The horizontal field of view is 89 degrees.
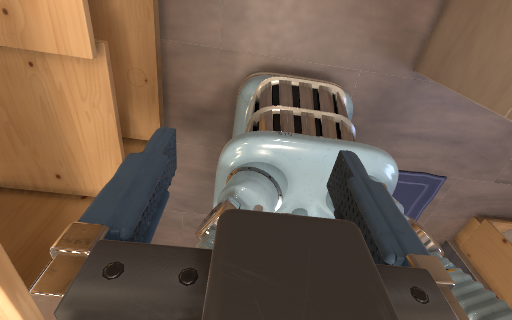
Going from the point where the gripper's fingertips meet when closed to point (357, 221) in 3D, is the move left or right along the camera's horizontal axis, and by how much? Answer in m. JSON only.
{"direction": "right", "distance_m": 0.047}

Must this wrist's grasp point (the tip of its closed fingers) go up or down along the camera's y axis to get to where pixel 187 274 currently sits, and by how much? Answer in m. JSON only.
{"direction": "down", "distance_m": 0.029}

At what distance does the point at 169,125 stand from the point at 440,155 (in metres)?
1.30

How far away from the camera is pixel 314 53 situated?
1011 millimetres

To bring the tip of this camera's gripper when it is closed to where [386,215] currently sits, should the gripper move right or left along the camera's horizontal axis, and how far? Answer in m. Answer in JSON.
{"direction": "right", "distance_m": 0.054}

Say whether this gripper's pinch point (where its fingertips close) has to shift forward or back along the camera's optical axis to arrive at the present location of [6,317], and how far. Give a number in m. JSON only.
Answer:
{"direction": "forward", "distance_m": 0.205}

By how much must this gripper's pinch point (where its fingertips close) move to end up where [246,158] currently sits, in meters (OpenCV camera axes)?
(-0.025, -0.003, 0.511)

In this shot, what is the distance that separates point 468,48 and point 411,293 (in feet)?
3.34

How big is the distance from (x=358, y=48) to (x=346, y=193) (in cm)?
103.2

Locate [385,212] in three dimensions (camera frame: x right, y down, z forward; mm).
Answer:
(55, 22, 111)

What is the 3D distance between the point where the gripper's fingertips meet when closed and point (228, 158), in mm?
523

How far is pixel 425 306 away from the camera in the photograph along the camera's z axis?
6.7 cm

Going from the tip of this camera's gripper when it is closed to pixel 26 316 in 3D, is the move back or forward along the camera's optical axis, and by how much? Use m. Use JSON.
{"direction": "forward", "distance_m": 0.218}

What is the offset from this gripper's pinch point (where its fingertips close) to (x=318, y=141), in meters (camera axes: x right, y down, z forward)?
(0.160, -0.047, 0.512)

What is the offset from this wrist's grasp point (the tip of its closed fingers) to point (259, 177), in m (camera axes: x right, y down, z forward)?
(0.008, 0.043, 0.479)

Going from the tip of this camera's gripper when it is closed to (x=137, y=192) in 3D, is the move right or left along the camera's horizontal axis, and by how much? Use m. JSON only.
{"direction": "left", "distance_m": 0.046}

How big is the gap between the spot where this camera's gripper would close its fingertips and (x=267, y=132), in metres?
0.52

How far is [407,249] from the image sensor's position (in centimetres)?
9.5

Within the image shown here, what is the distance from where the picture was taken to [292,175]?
70.0 cm

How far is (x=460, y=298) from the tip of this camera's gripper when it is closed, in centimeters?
50.7
